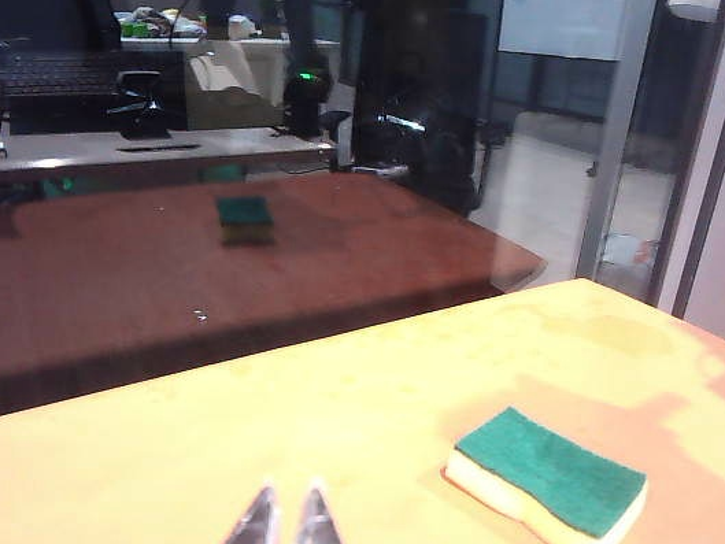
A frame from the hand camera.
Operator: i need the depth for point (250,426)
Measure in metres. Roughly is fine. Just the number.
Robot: 0.46
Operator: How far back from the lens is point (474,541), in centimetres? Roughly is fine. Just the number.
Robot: 37
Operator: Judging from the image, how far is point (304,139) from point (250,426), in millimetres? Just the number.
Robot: 845
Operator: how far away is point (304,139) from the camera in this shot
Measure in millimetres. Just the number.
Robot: 1216
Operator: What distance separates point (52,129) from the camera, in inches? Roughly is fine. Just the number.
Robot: 43
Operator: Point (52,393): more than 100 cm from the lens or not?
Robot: no
